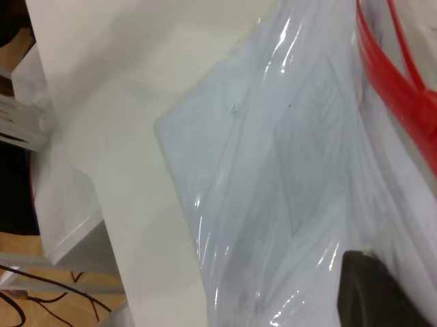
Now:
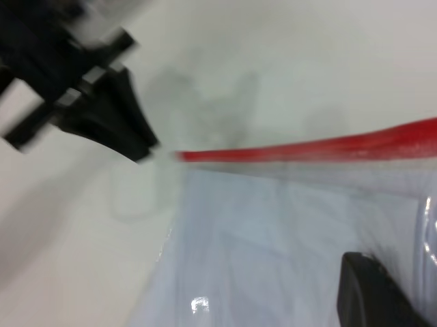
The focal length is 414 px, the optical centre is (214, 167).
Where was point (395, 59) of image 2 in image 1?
out of view
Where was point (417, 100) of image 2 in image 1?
out of view
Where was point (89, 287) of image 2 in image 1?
[202, 131]
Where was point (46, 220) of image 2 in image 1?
[150, 47]
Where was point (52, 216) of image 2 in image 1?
[157, 44]
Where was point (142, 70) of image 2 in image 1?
out of view
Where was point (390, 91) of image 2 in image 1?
out of view
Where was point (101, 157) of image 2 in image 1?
out of view
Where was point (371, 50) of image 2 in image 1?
out of view
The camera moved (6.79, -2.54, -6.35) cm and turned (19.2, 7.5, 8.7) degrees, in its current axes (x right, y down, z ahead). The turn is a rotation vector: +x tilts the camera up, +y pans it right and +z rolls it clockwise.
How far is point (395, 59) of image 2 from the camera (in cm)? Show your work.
Same point in image 1: out of view, so can't triangulate
Estimated depth: about 31.6 cm
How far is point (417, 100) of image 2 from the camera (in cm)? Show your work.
Same point in image 1: out of view, so can't triangulate
Estimated depth: about 29.1 cm
